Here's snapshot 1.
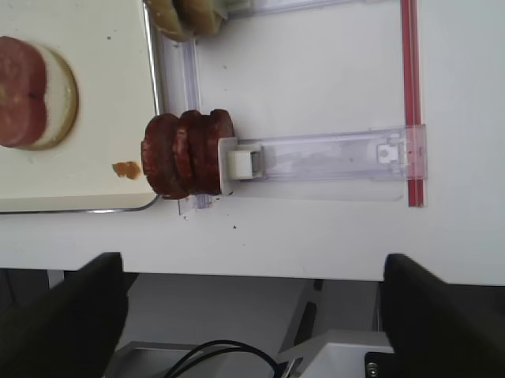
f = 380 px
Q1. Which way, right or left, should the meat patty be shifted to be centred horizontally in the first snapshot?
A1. Right.

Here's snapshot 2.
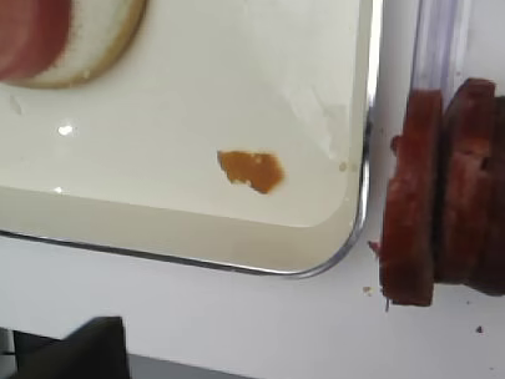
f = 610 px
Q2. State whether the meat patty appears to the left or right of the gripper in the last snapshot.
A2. Right.

